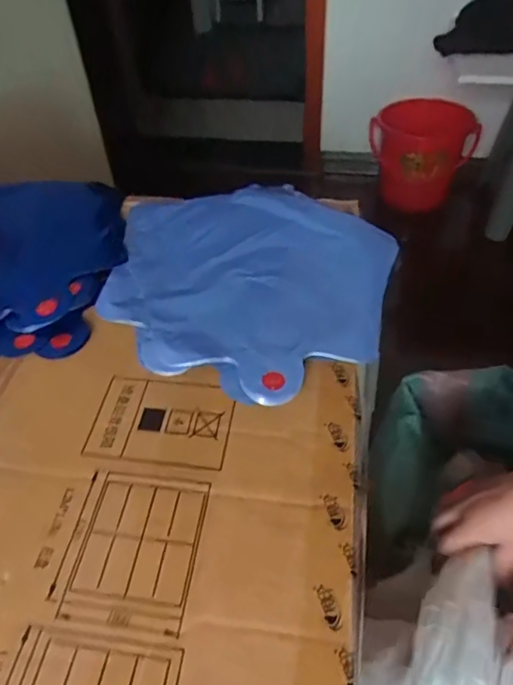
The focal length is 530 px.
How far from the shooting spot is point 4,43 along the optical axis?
1.078 metres

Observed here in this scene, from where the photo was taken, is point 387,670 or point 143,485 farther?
point 387,670

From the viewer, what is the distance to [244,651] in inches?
9.98

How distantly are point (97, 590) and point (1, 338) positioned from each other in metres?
0.219

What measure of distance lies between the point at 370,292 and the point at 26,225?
0.322 metres

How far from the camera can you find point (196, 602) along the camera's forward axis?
0.269 m

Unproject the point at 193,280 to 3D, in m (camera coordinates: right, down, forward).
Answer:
(-0.053, -0.052, 0.439)

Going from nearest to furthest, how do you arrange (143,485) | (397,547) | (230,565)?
(230,565)
(143,485)
(397,547)

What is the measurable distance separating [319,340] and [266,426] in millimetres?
80

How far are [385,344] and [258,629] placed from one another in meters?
1.745

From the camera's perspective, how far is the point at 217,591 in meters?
0.273

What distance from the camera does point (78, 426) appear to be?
346 millimetres

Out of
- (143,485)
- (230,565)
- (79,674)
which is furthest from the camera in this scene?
(143,485)

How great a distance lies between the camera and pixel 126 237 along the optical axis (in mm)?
485

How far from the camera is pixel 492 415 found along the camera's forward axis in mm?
781

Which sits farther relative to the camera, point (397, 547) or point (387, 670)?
point (397, 547)

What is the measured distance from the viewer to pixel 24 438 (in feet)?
1.109

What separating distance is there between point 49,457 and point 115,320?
0.407 feet

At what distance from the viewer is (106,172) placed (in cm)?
130.8

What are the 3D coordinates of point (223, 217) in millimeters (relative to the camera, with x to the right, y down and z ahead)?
(-32, -120, 508)

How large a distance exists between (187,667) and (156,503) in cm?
8.8

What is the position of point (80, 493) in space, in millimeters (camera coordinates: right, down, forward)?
(-105, 90, 311)

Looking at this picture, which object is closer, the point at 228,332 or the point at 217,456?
the point at 217,456
